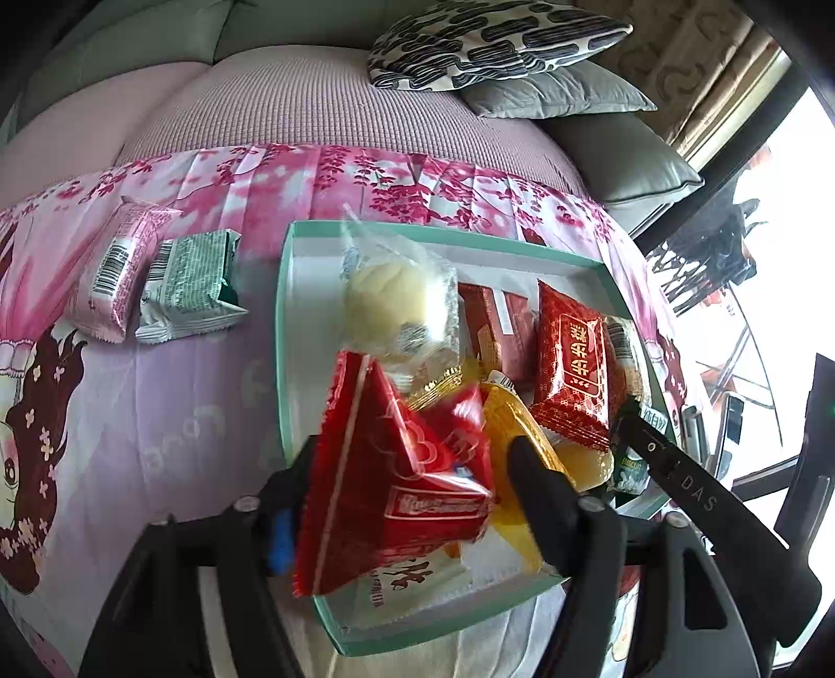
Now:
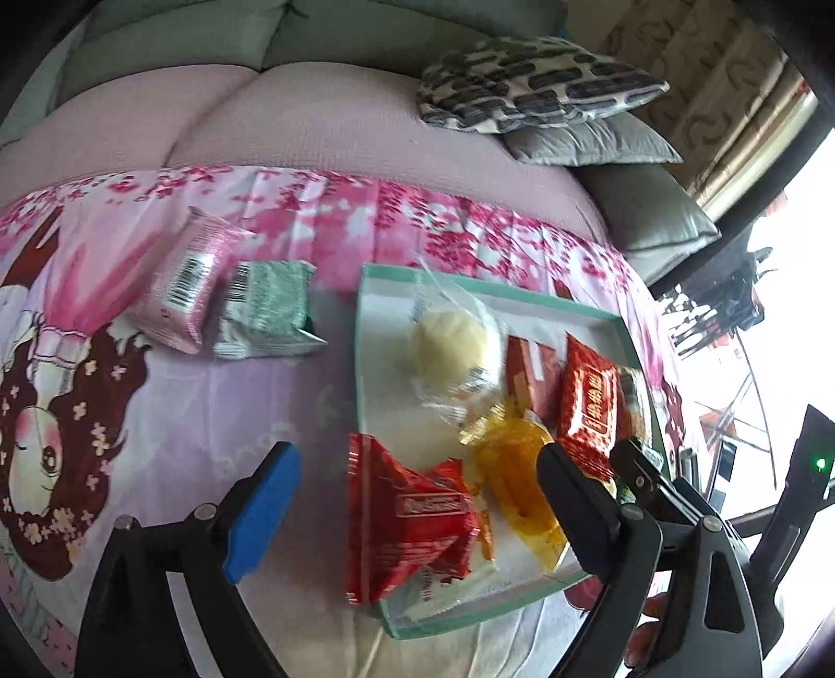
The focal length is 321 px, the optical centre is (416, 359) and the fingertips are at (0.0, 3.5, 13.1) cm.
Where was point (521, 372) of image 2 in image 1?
[485, 325]
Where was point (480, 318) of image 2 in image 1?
[421, 265]
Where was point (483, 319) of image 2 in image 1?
[424, 266]
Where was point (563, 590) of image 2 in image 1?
[559, 584]
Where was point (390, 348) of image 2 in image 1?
[322, 311]
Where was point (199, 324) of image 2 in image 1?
[124, 310]
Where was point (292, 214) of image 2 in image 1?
[226, 187]
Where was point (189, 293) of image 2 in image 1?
[113, 280]
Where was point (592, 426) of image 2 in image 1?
[578, 385]
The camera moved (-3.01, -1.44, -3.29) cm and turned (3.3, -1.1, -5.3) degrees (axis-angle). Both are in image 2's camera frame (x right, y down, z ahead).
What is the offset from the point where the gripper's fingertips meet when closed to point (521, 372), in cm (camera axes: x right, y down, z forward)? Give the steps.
Match in image 1: (485, 325)
Lens distortion: too large to triangulate
Depth ~ 21.6 cm
Right of the camera ~ 7.4 cm
Down from the camera ~ 0.9 cm
From the fingertips = (right, down, depth) - fingertips = (7.4, 0.9, 21.6) - (0.0, 3.5, 13.1) = (7.4, -2.6, 8.5) cm
Is that point where the fingertips would close? no
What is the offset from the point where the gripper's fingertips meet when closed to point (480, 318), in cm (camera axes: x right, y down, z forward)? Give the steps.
Match in image 1: (421, 265)
Lens distortion: small
Without the rotation = (421, 265) rotated by (-3.3, 1.1, 5.3) degrees = (435, 286)
Shift in x = 435 - 480 = -45 px
Pixels from centre = 435 - 416 = 19 px
Depth = (focal length * move right - pixels from centre * move ahead) / shift = (321 * (-3.01) - 19 * (-3.29)) / (-45) = (-966.21 - (-62.51)) / (-45) = -903.7 / (-45) = 20.1 cm
Right of the camera = (x - centre x) * depth / focal length = (480 - 416) * 20.1 / 321 = 4.0 cm
Down from the camera = (y - centre y) * depth / focal length = (318 - 359) * 20.1 / 321 = -2.6 cm
From the fingertips = (right, down, depth) - fingertips = (4.0, -2.6, 20.1) - (0.0, 3.5, 13.1) = (4.0, -6.1, 7.0) cm
Is that point where the fingertips would close? no
